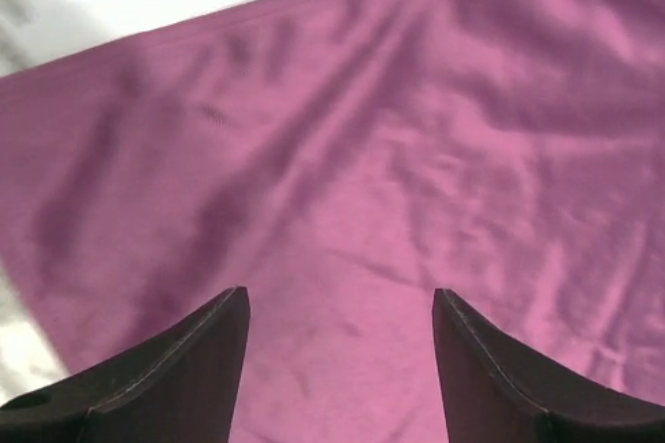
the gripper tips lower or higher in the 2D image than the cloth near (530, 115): lower
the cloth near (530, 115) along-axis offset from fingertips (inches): 6
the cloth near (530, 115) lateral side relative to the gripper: right
